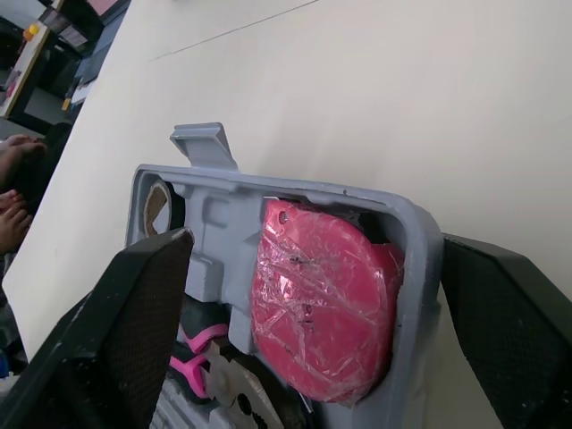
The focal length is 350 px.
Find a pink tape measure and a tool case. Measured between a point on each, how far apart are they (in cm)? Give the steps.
Pink tape measure: at (323, 300), depth ≈ 9.6 cm
Tool case: at (421, 237), depth ≈ 7.8 cm
Offset in the image plane ≈ 2.7 cm
Depth offset = 9.6 - 7.8 = 1.8 cm
Distance = √(offset in the image plane² + depth offset²) = √(2.7² + 1.8²) = 3.2 cm
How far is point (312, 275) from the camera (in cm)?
9.9
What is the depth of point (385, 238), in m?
0.094
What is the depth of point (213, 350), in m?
0.150
